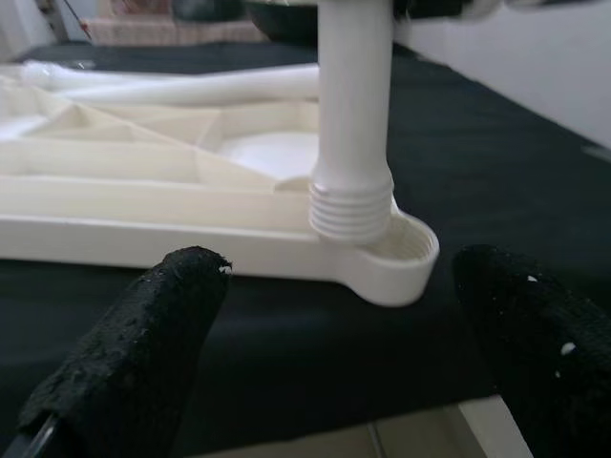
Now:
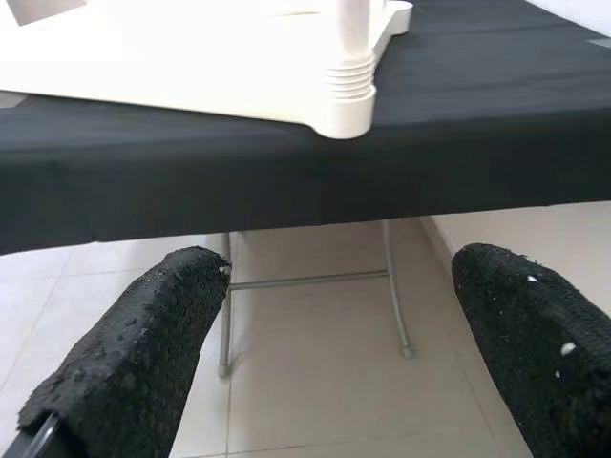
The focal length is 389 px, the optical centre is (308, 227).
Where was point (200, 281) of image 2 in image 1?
on the gripper
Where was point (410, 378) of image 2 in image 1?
out of view
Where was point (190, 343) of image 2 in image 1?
on the gripper
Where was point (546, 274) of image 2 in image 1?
on the gripper
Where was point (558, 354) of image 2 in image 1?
on the gripper
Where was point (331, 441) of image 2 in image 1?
out of view
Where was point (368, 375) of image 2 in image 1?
out of view
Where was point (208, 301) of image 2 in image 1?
on the gripper
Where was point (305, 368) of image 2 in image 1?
out of view
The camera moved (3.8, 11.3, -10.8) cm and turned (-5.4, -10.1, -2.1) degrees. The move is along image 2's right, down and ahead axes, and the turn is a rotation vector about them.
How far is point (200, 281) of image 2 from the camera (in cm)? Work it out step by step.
Match in image 1: it moves with the camera, so can't triangulate
Depth by eye ~ 8.7 cm
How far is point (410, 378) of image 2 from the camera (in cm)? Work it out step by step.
Match in image 1: out of view, so can't triangulate
Depth by eye ~ 83.7 cm
